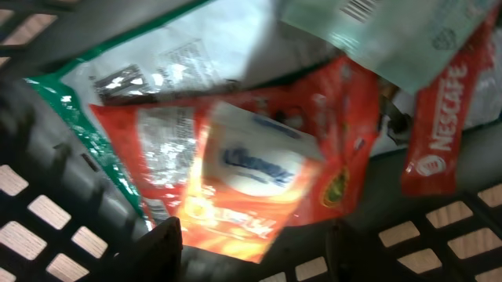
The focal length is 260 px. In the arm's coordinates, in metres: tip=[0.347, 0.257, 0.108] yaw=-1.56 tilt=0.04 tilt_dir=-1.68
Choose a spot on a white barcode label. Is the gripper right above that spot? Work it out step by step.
White barcode label: at (158, 210)
Where the gripper would land: (249, 203)
Offset right in the image: about -0.054 m
Offset up in the image: about -0.034 m
Image right, in the arm's axes = (cos(yaw), sin(yaw)) = (cos(-1.56), sin(-1.56)) = (0.011, -1.000)
Image up, in the arm's axes = (-sin(yaw), cos(yaw)) = (1.000, 0.011)
Move = offset right * image right + offset up * image up = -0.054 * (0.011, -1.000) + (-0.034) * (1.000, 0.011) = (-0.035, 0.054) m
Goal = tip + move = (0.347, 0.257) + (-0.035, 0.054) = (0.312, 0.311) m
Distance to move = sqrt((-0.035)^2 + 0.054^2) = 0.064 m
Lined up (within 0.02 m)? 0.064 >= 0.02, so no
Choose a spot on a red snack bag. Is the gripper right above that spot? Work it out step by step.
Red snack bag: at (443, 101)
Where the gripper would land: (249, 203)
Offset right in the image: about 0.106 m
Offset up in the image: about 0.032 m
Image right, in the arm's axes = (cos(yaw), sin(yaw)) = (cos(-1.56), sin(-1.56)) = (0.011, -1.000)
Image up, in the arm's axes = (-sin(yaw), cos(yaw)) = (1.000, 0.011)
Move = offset right * image right + offset up * image up = 0.106 * (0.011, -1.000) + 0.032 * (1.000, 0.011) = (0.033, -0.106) m
Goal = tip + move = (0.347, 0.257) + (0.033, -0.106) = (0.380, 0.151) m
Distance to move = sqrt(0.033^2 + (-0.106)^2) = 0.111 m
Lined up (within 0.02 m)? 0.111 >= 0.02, so no
